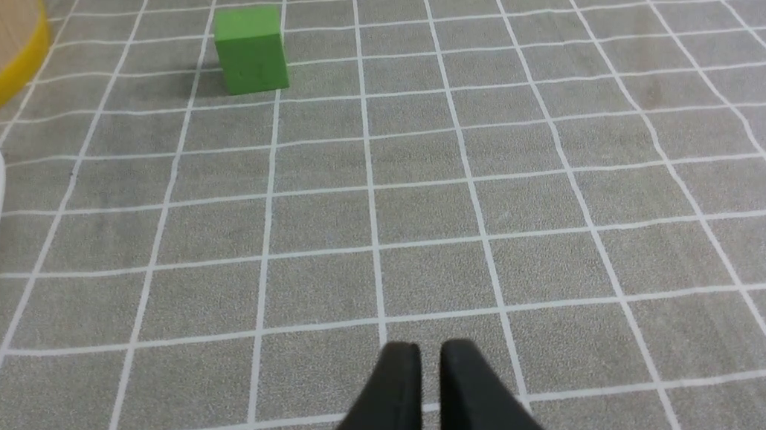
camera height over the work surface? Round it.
0.21m
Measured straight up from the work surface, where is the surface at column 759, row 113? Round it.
0.00m
